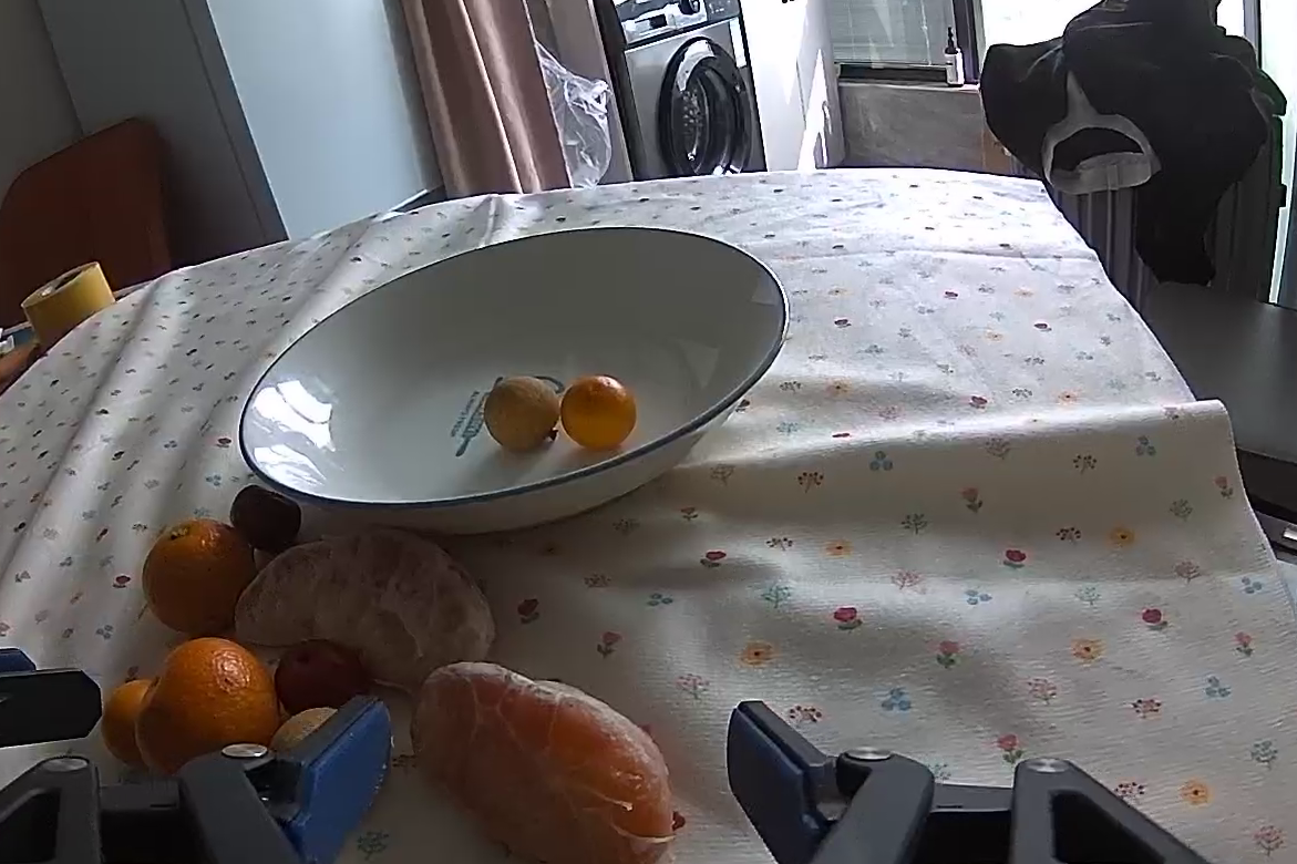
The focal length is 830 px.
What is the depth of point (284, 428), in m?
0.30
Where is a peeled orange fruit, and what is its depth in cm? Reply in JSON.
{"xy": [545, 773], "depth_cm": 17.2}
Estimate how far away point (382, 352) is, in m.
0.36
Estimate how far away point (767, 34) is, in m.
2.00
